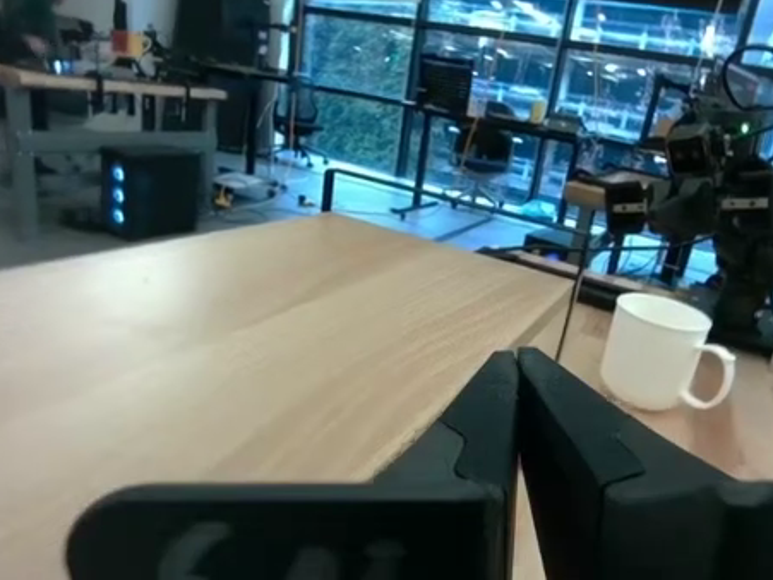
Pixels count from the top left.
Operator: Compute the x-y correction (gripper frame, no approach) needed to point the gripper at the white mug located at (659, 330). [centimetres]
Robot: right: 16.3 cm, then down: 15.6 cm
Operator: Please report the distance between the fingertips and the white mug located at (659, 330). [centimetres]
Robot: 41.5 cm
